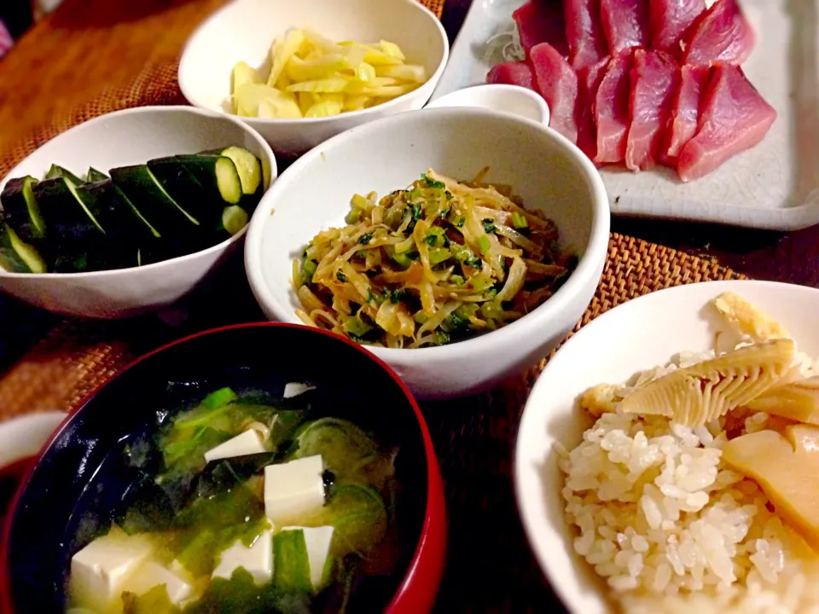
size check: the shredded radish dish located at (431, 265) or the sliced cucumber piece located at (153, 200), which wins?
The shredded radish dish

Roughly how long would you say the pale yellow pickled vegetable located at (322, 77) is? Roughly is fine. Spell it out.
Ten centimetres

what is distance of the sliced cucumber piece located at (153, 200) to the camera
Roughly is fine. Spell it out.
Forty centimetres

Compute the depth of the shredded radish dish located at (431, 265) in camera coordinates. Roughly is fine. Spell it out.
Thirty-eight centimetres

